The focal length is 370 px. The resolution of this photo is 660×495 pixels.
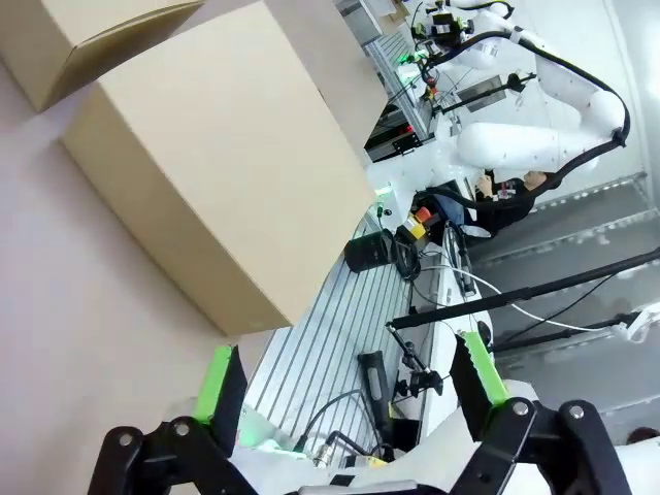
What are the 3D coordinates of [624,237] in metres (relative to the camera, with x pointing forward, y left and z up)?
(2.475, -2.493, 0.130)

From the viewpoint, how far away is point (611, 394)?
1.773 meters

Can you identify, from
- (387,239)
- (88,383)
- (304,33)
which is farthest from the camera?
(387,239)

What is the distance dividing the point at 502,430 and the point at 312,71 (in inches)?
27.18

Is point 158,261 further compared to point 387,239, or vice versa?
point 387,239

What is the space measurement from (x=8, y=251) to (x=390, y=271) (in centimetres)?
93.9

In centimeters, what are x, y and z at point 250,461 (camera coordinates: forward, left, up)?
(39.1, 9.5, -24.8)

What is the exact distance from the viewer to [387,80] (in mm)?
1712

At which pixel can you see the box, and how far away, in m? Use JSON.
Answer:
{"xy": [207, 155], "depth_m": 0.269}

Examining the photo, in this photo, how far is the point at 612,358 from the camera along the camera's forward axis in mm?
1918

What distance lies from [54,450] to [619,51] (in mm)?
3753

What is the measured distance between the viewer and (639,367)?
1.736 meters

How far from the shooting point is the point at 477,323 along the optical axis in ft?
4.240

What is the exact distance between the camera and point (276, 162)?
338 millimetres

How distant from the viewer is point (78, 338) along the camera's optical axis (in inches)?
9.21

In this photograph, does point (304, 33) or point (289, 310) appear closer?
point (289, 310)

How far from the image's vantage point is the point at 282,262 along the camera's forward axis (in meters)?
0.315

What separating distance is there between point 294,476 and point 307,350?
326 millimetres
